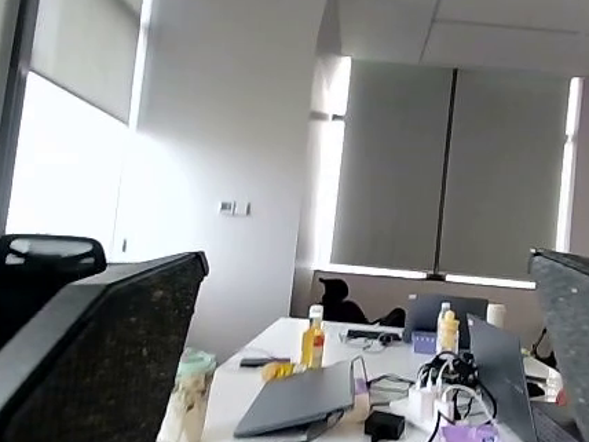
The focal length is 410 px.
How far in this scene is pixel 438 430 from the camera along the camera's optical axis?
804mm

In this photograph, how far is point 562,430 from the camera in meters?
0.86

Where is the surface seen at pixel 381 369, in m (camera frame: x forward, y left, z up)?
(1.277, -0.275, -0.470)

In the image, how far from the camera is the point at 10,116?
1.84 meters

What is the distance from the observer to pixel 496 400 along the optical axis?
91.3 cm

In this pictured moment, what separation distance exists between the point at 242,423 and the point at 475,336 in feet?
1.97

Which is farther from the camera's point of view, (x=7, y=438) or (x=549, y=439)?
(x=549, y=439)

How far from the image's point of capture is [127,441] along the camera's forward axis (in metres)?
0.07

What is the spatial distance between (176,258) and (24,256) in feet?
5.61

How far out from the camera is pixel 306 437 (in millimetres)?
807

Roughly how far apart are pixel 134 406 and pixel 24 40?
2.22 metres

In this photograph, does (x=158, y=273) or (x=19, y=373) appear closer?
(x=19, y=373)

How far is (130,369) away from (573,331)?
0.08m

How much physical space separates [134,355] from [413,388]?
0.97m

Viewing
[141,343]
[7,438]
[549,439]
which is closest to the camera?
[7,438]

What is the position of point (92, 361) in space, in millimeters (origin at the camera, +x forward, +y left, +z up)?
(65, 29, -20)

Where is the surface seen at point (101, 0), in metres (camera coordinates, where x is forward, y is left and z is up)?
(2.344, 0.963, 1.115)

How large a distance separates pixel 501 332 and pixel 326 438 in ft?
1.42

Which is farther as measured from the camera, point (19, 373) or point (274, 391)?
point (274, 391)

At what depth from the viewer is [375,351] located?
1505 millimetres

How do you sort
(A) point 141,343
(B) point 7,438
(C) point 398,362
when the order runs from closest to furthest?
(B) point 7,438, (A) point 141,343, (C) point 398,362

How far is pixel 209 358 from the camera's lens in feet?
2.64

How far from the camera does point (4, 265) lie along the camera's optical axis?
1.52 metres
